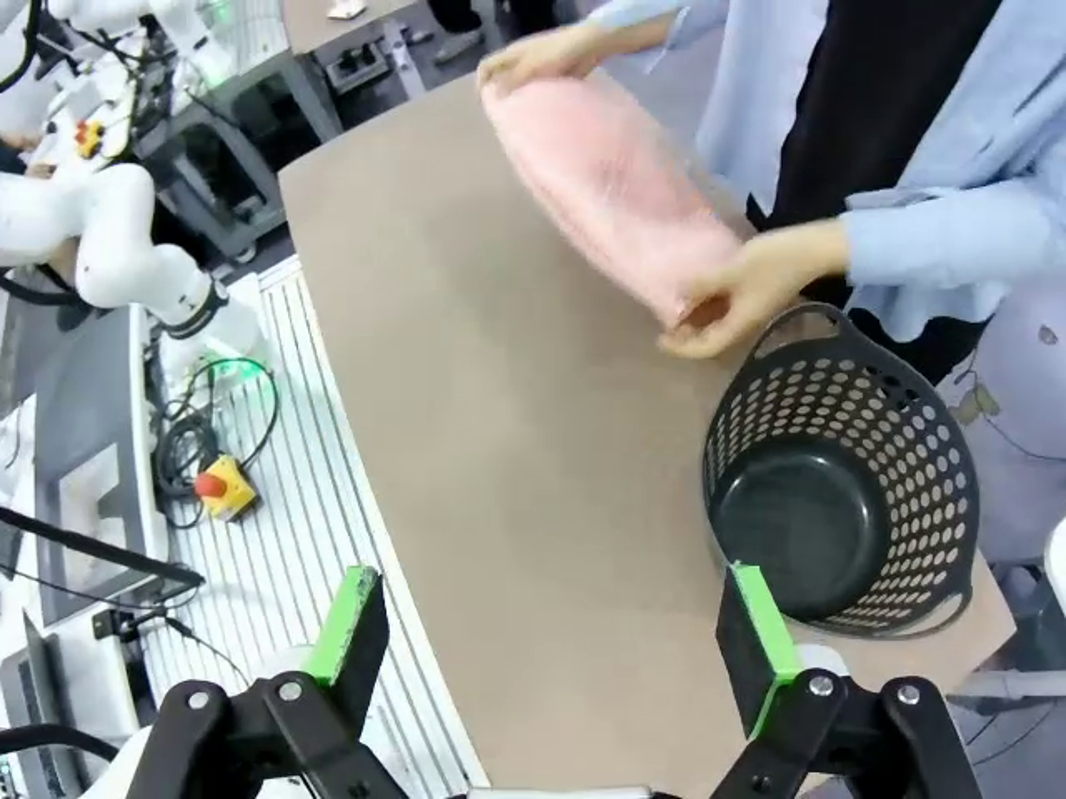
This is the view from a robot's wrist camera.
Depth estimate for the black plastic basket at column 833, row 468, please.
around 60.7 centimeters
